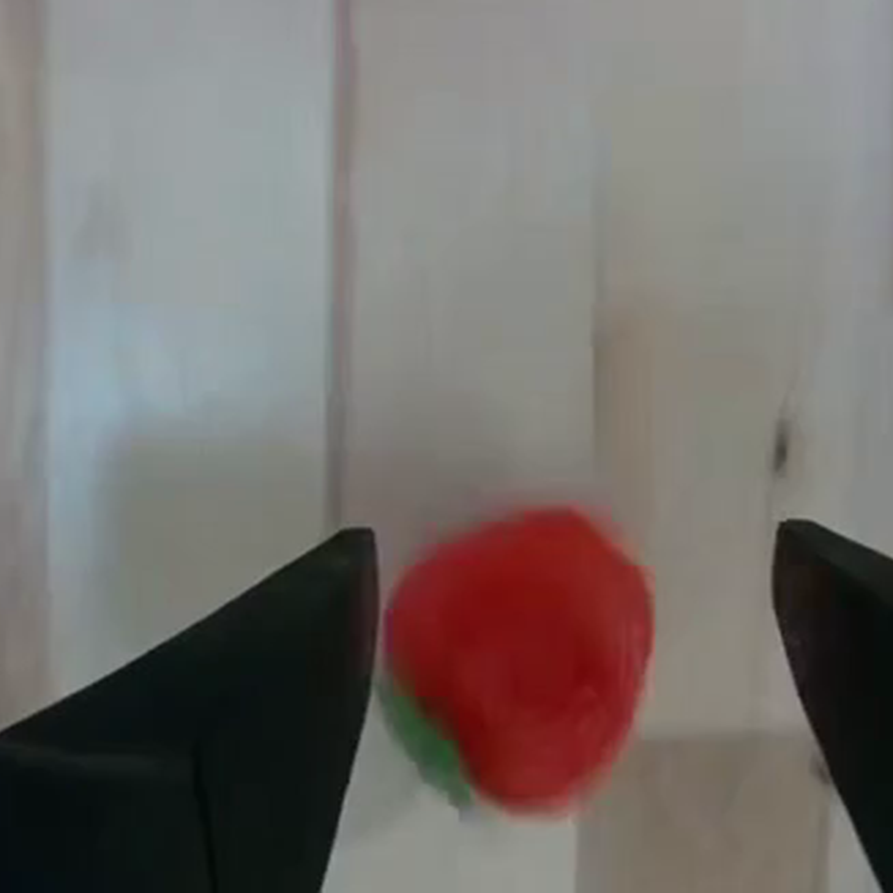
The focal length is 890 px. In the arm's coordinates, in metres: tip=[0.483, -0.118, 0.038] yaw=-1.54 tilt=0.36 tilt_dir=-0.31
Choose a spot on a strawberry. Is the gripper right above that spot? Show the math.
Strawberry: at (522, 654)
Where the gripper would land: (531, 528)
Error right in the picture ≈ -0.003 m
Error up in the picture ≈ -0.017 m
Picture right, in the arm's axes = (cos(yaw), sin(yaw)) = (cos(-1.54), sin(-1.54)) = (0.031, -1.000)
Picture up, in the arm's axes = (-sin(yaw), cos(yaw)) = (1.000, 0.031)
Move = error right * picture right + error up * picture up = -0.003 * (0.031, -1.000) + (-0.017) * (1.000, 0.031) = (-0.017, 0.002) m
Target = tip + move = (0.483, -0.118) + (-0.017, 0.002) = (0.466, -0.116) m
Distance to move = sqrt((-0.017)^2 + 0.002^2) = 0.017 m
Lined up (within 0.02 m)? 0.017 < 0.02, so yes
